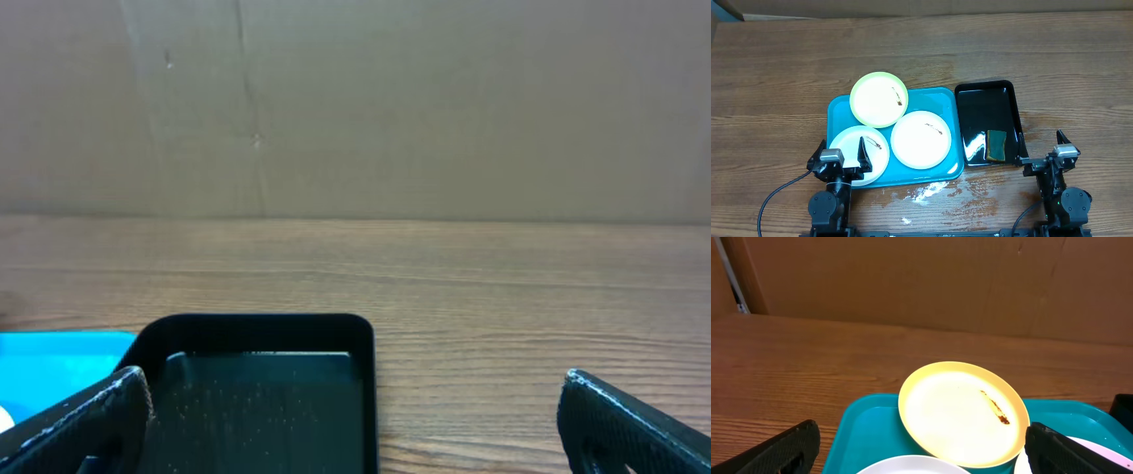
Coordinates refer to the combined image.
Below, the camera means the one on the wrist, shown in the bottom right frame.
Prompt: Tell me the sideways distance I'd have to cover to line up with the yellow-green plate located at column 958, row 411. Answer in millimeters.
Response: For the yellow-green plate located at column 958, row 411: 54 mm to the right.

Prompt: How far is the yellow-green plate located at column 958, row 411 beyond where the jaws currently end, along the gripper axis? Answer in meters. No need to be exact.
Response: Roughly 0.18 m ahead of the tips.

